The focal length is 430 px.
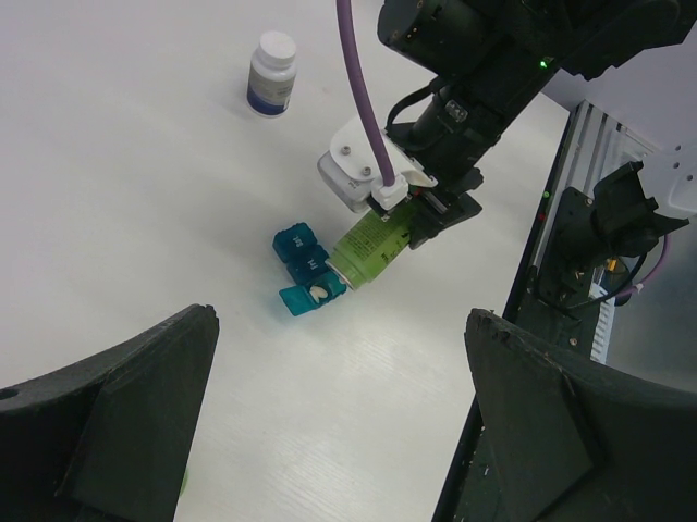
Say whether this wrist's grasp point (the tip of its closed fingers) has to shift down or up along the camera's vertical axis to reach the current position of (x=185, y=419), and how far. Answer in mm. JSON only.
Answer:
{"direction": "down", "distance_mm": 26}

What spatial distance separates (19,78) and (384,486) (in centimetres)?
54.8

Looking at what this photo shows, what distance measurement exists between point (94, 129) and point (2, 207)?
115mm

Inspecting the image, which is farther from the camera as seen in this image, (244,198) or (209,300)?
(244,198)

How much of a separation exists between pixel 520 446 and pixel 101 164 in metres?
0.46

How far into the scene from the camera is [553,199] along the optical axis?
0.60m

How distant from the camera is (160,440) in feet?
0.34

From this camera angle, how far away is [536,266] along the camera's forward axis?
543 mm

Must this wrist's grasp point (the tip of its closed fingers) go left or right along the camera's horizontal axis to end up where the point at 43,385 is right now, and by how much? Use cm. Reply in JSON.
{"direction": "left", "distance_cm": 5.4}

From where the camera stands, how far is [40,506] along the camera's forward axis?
0.221ft

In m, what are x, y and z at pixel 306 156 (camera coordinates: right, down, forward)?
(-0.051, -0.127, 0.507)

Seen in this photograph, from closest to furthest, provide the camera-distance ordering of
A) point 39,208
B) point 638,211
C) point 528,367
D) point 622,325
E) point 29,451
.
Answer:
point 29,451
point 528,367
point 39,208
point 638,211
point 622,325

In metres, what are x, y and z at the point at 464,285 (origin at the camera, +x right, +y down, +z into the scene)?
(0.135, 0.026, 0.504)

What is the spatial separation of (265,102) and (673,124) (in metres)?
0.66

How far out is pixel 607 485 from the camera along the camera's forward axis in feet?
0.23

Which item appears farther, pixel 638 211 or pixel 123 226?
pixel 638 211

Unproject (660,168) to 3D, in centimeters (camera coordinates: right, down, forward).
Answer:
(31.6, -9.7, 43.0)

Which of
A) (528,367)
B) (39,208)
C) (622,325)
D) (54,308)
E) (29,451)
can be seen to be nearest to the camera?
(29,451)

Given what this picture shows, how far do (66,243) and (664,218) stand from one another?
585mm

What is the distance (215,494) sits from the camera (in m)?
0.35

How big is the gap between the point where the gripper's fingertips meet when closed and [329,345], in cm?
28.6

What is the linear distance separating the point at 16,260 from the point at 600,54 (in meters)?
0.47

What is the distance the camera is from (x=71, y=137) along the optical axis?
0.43 metres

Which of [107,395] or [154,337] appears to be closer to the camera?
[107,395]

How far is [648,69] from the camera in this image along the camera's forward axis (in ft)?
2.13

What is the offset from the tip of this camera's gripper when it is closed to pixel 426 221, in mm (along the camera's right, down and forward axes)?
(60, -49, 164)

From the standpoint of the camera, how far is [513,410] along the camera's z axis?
0.11 metres
